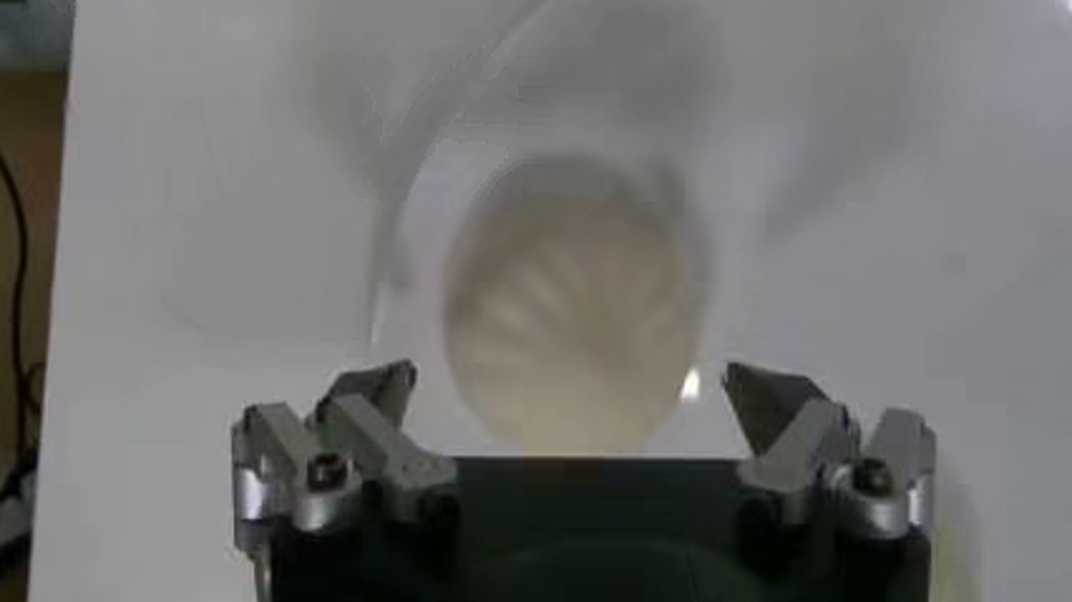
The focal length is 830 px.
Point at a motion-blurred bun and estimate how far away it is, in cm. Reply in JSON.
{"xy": [567, 306], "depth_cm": 28.1}
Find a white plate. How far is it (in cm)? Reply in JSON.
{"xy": [1027, 200], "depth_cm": 28.1}
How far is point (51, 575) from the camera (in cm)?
28.5
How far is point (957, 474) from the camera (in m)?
0.28
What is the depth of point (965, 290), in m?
0.28
